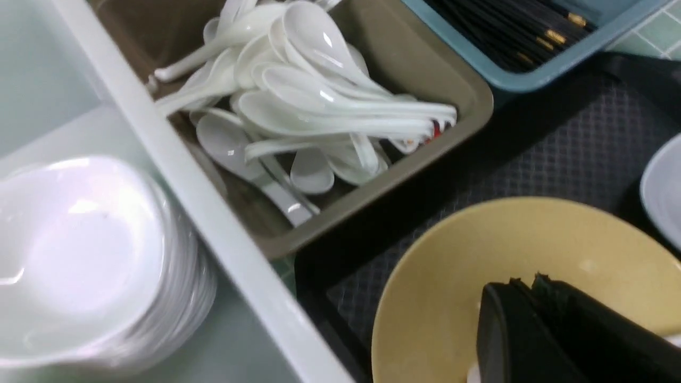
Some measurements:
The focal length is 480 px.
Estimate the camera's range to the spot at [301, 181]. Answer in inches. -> 17.1 inches
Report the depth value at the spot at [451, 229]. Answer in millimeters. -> 333 millimeters
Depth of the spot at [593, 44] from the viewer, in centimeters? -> 38.3 centimeters
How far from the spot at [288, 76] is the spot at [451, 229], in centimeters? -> 18.5 centimeters
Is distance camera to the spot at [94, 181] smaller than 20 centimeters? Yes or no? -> No
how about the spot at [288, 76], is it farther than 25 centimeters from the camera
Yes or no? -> Yes
